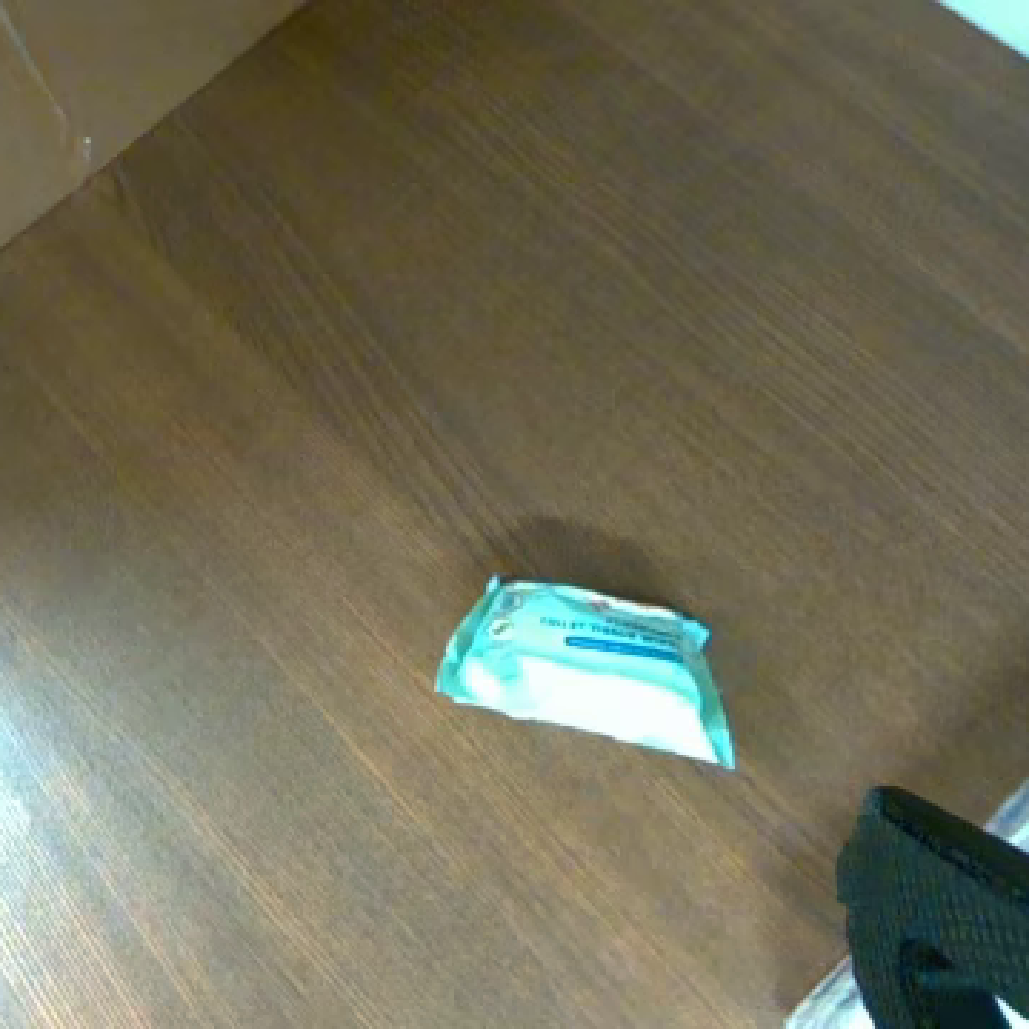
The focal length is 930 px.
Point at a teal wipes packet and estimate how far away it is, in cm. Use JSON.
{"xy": [578, 658], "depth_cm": 39.1}
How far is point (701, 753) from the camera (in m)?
0.375
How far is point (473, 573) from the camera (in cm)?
45.5
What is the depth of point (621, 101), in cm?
52.5
